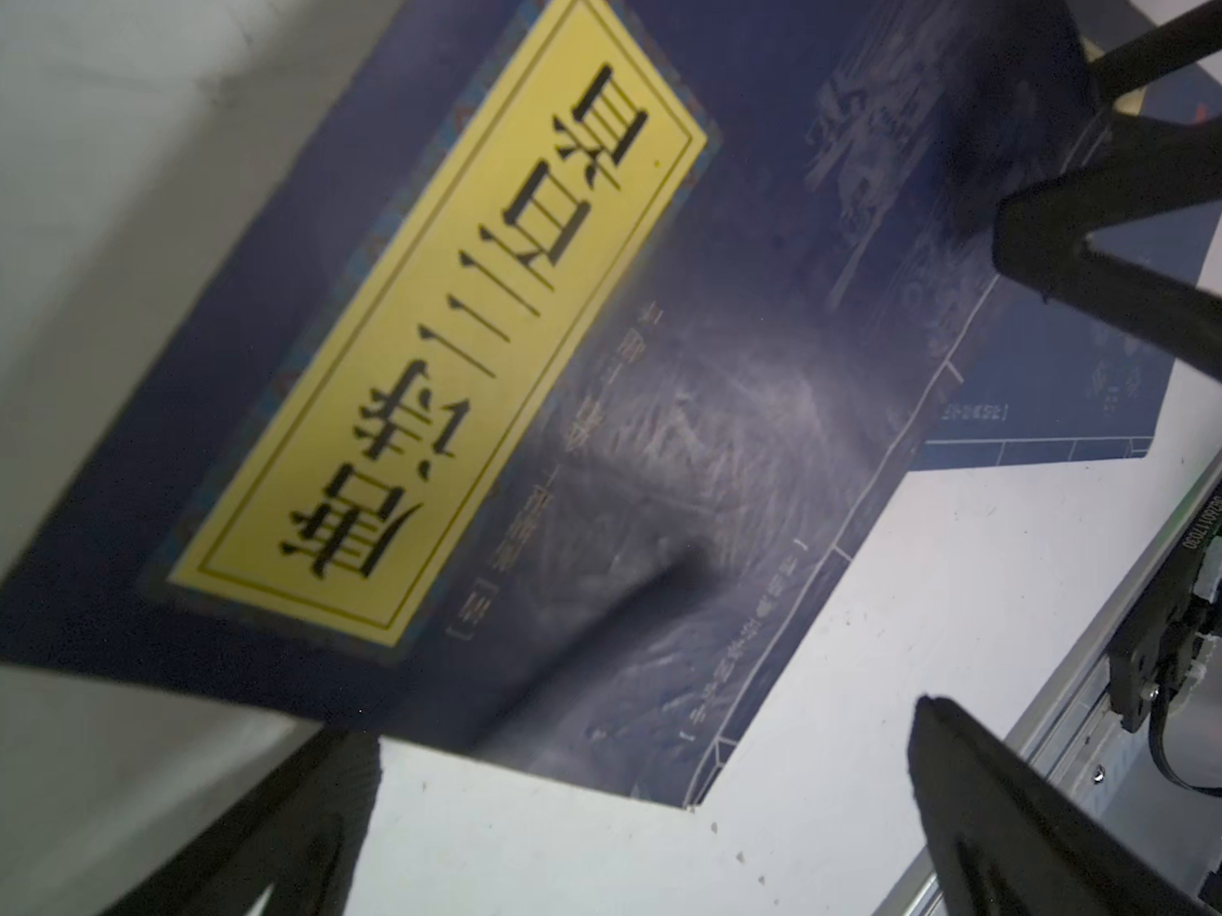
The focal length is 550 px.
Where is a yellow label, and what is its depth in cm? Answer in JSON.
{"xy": [345, 509], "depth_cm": 7.6}
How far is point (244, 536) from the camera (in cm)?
7.1
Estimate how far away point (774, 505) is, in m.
0.116
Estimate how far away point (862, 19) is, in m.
0.094
